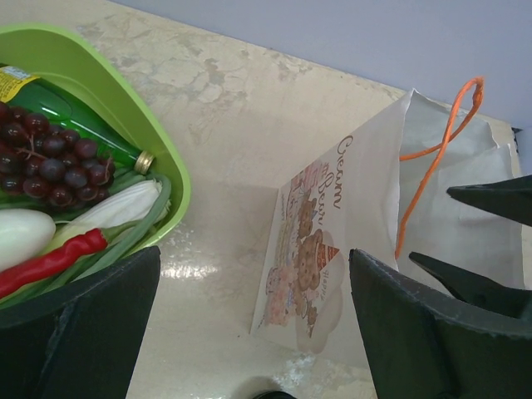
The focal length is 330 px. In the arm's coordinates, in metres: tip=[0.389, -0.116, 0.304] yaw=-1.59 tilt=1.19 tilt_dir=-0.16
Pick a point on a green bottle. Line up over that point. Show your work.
Green bottle: pixel (22, 89)
Going straight down, the gripper lands at: (183, 290)
Error right in the image ≈ -0.189 m
Error up in the image ≈ 0.192 m
Image right, in the arm's axes = (cos(yaw), sin(yaw)) = (cos(-1.59), sin(-1.59)) = (-0.019, -1.000)
Image up, in the arm's axes = (-sin(yaw), cos(yaw)) = (1.000, -0.019)
Move = error right × image right + error up × image up = -0.189 × (-0.019, -1.000) + 0.192 × (1.000, -0.019) = (0.196, 0.185) m
New position = tip + move = (0.389, -0.116) + (0.196, 0.185) = (0.585, 0.069) m
Length of the move = √(0.196² + 0.185²) = 0.270 m
Lined up already (within 0.02 m)? 0.270 ≥ 0.02, so no
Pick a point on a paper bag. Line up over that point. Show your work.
Paper bag: pixel (346, 203)
Going straight down, the gripper lands at: (183, 290)
Error right in the image ≈ 0.106 m
Error up in the image ≈ 0.063 m
Image right, in the arm's axes = (cos(yaw), sin(yaw)) = (cos(-1.59), sin(-1.59)) = (-0.019, -1.000)
Image up, in the arm's axes = (-sin(yaw), cos(yaw)) = (1.000, -0.019)
Move = error right × image right + error up × image up = 0.106 × (-0.019, -1.000) + 0.063 × (1.000, -0.019) = (0.061, -0.107) m
New position = tip + move = (0.389, -0.116) + (0.061, -0.107) = (0.450, -0.223) m
Length of the move = √(0.061² + (-0.107)²) = 0.123 m
Lined up already (within 0.02 m)? 0.123 ≥ 0.02, so no
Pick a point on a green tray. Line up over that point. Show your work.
Green tray: pixel (52, 53)
Going straight down, the gripper lands at: (183, 290)
Error right in the image ≈ -0.178 m
Error up in the image ≈ 0.258 m
Image right, in the arm's axes = (cos(yaw), sin(yaw)) = (cos(-1.59), sin(-1.59)) = (-0.019, -1.000)
Image up, in the arm's axes = (-sin(yaw), cos(yaw)) = (1.000, -0.019)
Move = error right × image right + error up × image up = -0.178 × (-0.019, -1.000) + 0.258 × (1.000, -0.019) = (0.261, 0.173) m
New position = tip + move = (0.389, -0.116) + (0.261, 0.173) = (0.650, 0.057) m
Length of the move = √(0.261² + 0.173²) = 0.313 m
Lined up already (within 0.02 m)? 0.313 ≥ 0.02, so no
